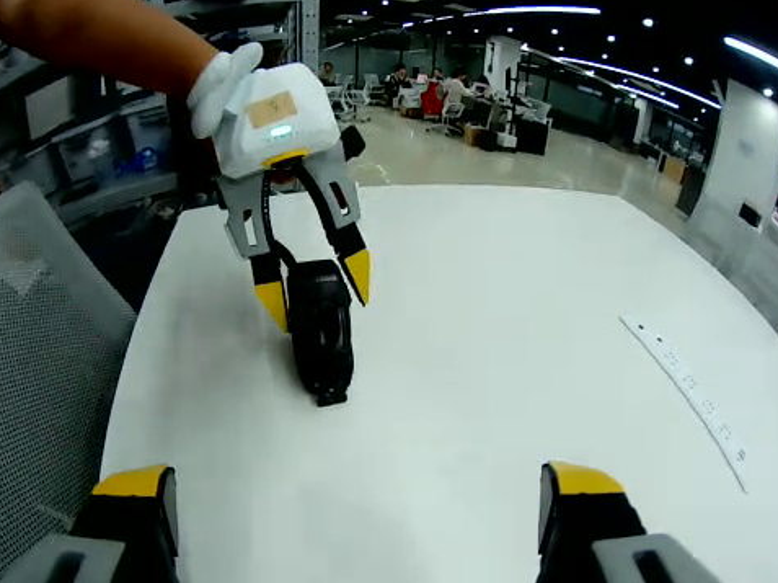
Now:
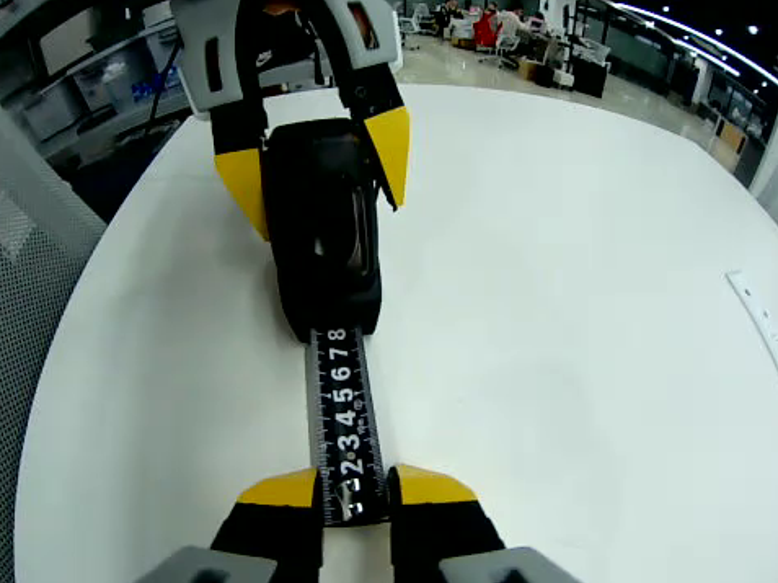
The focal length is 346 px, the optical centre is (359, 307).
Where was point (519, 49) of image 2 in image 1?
[464, 115]
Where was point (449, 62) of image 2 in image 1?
[398, 132]
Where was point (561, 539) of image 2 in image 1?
[478, 491]
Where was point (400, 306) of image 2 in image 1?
[365, 367]
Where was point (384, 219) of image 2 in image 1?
[356, 313]
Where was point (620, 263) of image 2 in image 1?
[518, 325]
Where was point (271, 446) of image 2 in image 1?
[298, 450]
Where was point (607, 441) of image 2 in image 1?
[502, 436]
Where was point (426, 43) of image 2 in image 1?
[376, 114]
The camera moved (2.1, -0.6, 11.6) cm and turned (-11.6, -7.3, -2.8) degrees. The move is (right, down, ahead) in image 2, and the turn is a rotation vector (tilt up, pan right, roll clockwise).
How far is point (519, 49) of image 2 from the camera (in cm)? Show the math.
In image 1: (464, 115)
Lens distortion: too large to triangulate
Estimated depth ~ 330.2 cm
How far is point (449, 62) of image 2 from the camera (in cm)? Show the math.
In image 1: (398, 132)
Lens distortion: too large to triangulate
Estimated depth ~ 352.8 cm
